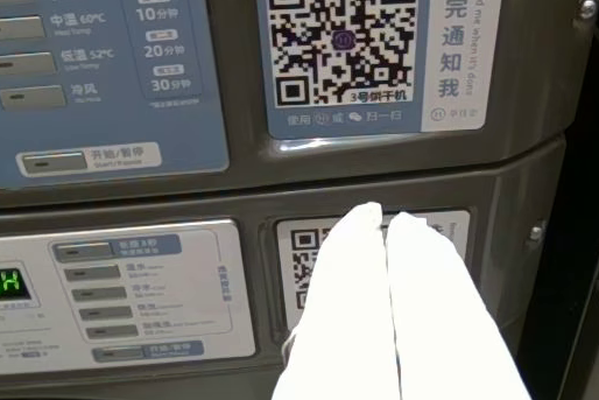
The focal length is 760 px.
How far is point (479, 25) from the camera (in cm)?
31.7
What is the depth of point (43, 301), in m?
0.403
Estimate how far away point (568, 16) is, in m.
0.332
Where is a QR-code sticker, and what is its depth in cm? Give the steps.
Position in the image: (342, 13)
Edges: (269, 40), (418, 33)
Span in the image = √((418 - 269)² + (40 - 33)²) = 149 px
Real span ≈ 6.2 cm
Depth = focal length · real span / span in the image = 760 · 6.2 / 149 = 31.6 cm
